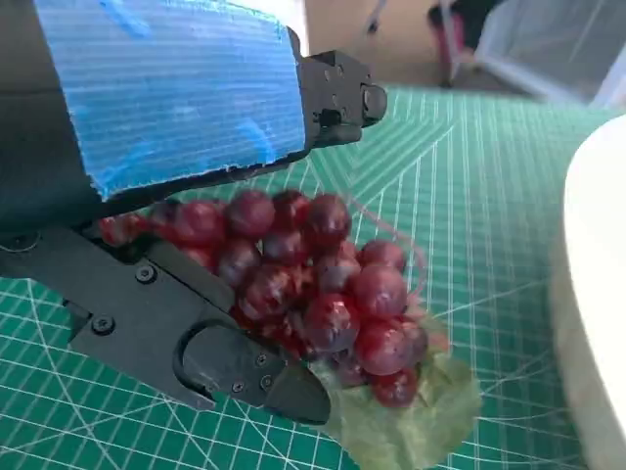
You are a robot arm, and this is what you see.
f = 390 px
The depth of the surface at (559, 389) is 15.2 cm.
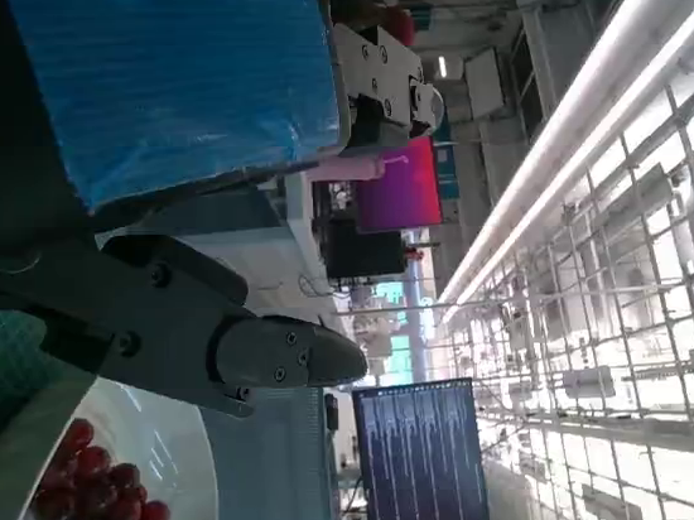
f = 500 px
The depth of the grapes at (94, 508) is 26.7 cm.
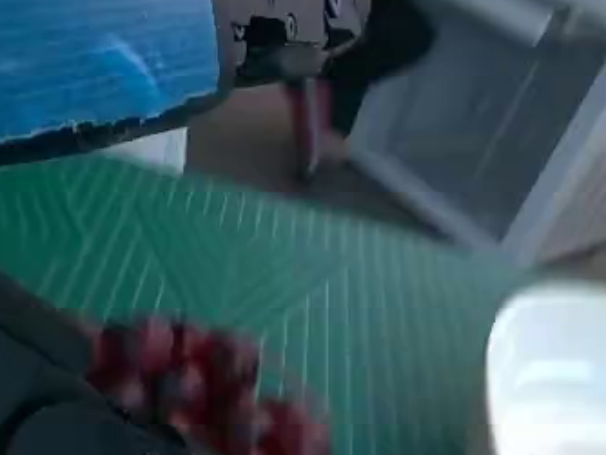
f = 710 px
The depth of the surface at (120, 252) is 33.9 cm.
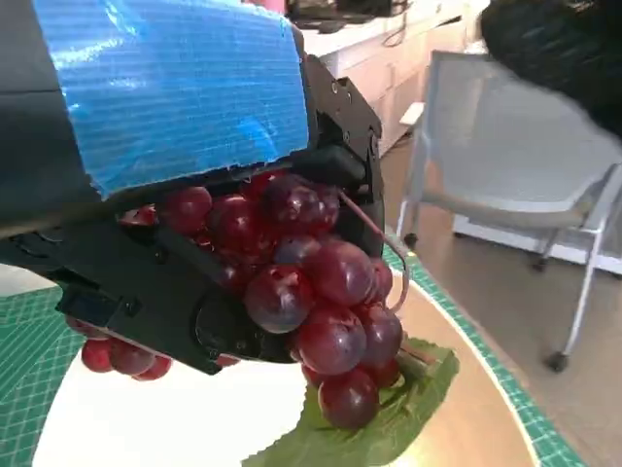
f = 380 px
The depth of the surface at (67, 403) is 19.9 cm.
